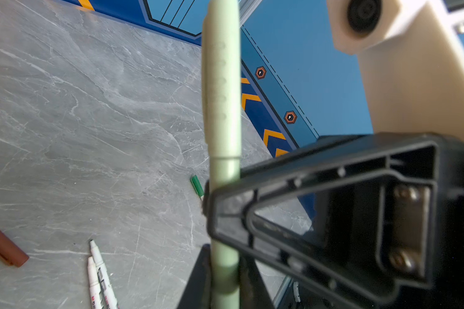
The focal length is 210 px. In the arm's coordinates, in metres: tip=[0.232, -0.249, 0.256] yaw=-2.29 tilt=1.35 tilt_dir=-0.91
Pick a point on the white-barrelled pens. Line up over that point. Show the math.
White-barrelled pens: at (100, 276)
Going straight down, the gripper lands at: (224, 257)
Gap right in the image ≈ 0.006 m (as if seen from straight overhead; perspective puts the point's pixel left of the landing spot)
Gap up in the image ≈ 0.043 m (as if seen from straight overhead; perspective puts the point's pixel below the landing spot)
Image right, in the arm's axes = (cos(yaw), sin(yaw)) = (cos(-2.29), sin(-2.29)) = (-0.659, -0.752)
Image up, in the arm's axes = (-sin(yaw), cos(yaw)) = (0.752, -0.659)
Move = gap right · image right + gap up · image up = 0.006 · (-0.659, -0.752) + 0.043 · (0.752, -0.659) = (0.028, -0.033) m
Target = tip + move = (0.232, -0.249) + (0.028, -0.033) = (0.260, -0.282) m
Length of the move = √(0.028² + (-0.033)²) = 0.043 m
Lined up already (within 0.02 m)? 0.043 ≥ 0.02, so no
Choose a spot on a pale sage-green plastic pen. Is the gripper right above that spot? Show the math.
Pale sage-green plastic pen: at (223, 170)
Going straight down, the gripper lands at: (224, 257)
Gap right in the image ≈ -0.027 m
Gap up in the image ≈ 0.013 m
Image right, in the arm's axes = (cos(yaw), sin(yaw)) = (cos(-2.29), sin(-2.29)) = (-0.659, -0.752)
Image up, in the arm's axes = (-sin(yaw), cos(yaw)) = (0.752, -0.659)
Move = gap right · image right + gap up · image up = -0.027 · (-0.659, -0.752) + 0.013 · (0.752, -0.659) = (0.028, 0.012) m
Target = tip + move = (0.232, -0.249) + (0.028, 0.012) = (0.260, -0.237) m
Length of the move = √(0.028² + 0.012²) = 0.030 m
Lined up (within 0.02 m)? 0.030 ≥ 0.02, so no
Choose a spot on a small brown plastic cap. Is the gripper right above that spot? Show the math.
Small brown plastic cap: at (6, 247)
Going straight down, the gripper lands at: (224, 257)
Gap right in the image ≈ -0.087 m
Gap up in the image ≈ 0.050 m
Image right, in the arm's axes = (cos(yaw), sin(yaw)) = (cos(-2.29), sin(-2.29)) = (-0.659, -0.752)
Image up, in the arm's axes = (-sin(yaw), cos(yaw)) = (0.752, -0.659)
Move = gap right · image right + gap up · image up = -0.087 · (-0.659, -0.752) + 0.050 · (0.752, -0.659) = (0.095, 0.032) m
Target = tip + move = (0.232, -0.249) + (0.095, 0.032) = (0.327, -0.217) m
Length of the move = √(0.095² + 0.032²) = 0.100 m
Lined up (within 0.02 m)? 0.100 ≥ 0.02, so no
